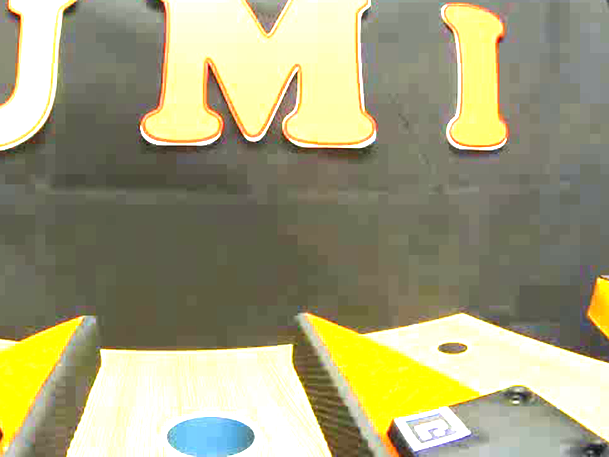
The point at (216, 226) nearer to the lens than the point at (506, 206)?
yes
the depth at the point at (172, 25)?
Somewhere near 52.3 cm.
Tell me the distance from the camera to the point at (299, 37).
Its depth is about 58.8 cm.
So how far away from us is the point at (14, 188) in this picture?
I'd estimate 50.2 cm.
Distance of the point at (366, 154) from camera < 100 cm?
yes
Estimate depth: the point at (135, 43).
It's about 51.5 cm away.
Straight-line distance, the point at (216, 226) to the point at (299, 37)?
About 37.2 cm, straight-line.
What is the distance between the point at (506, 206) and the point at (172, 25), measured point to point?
69.0 cm
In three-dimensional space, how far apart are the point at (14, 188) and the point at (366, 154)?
The distance is about 57.5 cm.
